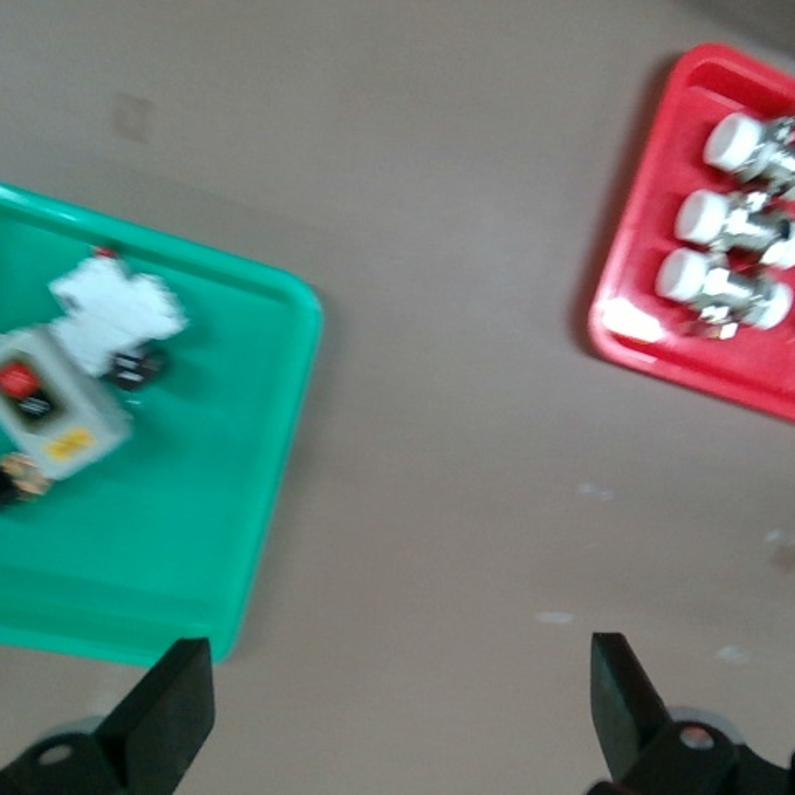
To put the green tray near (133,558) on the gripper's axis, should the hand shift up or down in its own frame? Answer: It's down in the gripper's frame.
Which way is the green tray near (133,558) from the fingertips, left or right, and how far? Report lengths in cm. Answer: Just about 24.3 cm left.
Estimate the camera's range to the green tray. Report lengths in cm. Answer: Around 51.6 cm.
